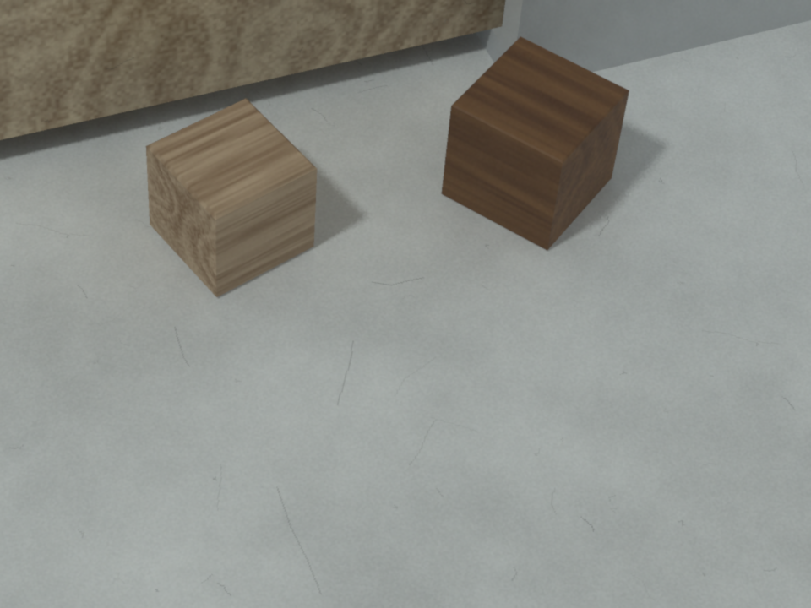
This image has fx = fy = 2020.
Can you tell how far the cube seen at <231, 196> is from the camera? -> 47.9 cm
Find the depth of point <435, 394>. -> 48.2 cm
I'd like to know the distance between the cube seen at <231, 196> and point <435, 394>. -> 6.8 cm
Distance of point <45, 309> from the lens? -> 49.1 cm
